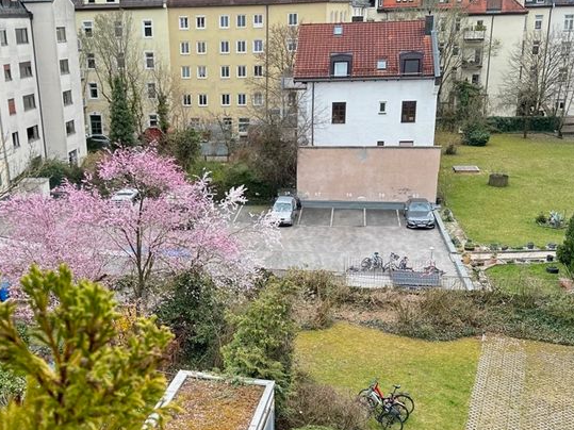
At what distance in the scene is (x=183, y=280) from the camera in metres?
19.8

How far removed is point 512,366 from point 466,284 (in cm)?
623

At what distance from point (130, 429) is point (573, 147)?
56.7 m

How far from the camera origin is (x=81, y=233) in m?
21.2

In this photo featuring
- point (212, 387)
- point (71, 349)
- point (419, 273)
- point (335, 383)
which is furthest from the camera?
point (419, 273)

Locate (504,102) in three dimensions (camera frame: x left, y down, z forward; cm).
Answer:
(-1892, -982, 6425)

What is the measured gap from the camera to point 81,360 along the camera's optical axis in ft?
15.8

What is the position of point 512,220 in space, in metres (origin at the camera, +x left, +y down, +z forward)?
(-11.61, 0.34, 37.69)

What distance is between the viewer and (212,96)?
188 ft

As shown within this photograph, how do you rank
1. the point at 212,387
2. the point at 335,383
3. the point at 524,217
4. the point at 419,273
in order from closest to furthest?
1. the point at 212,387
2. the point at 335,383
3. the point at 419,273
4. the point at 524,217

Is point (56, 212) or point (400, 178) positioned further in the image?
point (400, 178)

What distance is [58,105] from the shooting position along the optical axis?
146ft

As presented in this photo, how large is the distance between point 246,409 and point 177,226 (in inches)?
323

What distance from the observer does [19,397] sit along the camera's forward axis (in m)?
13.7

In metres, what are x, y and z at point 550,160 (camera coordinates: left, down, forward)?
(-18.53, -3.84, 52.07)

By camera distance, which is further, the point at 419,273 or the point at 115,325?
the point at 419,273

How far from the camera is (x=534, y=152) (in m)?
54.7

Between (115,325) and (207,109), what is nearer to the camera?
(115,325)

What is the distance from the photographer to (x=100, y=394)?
4.67 m

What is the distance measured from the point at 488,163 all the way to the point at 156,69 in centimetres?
2659

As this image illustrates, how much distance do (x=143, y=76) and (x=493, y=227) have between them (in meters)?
32.2

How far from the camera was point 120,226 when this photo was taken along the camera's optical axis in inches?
821

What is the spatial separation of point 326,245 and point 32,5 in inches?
974
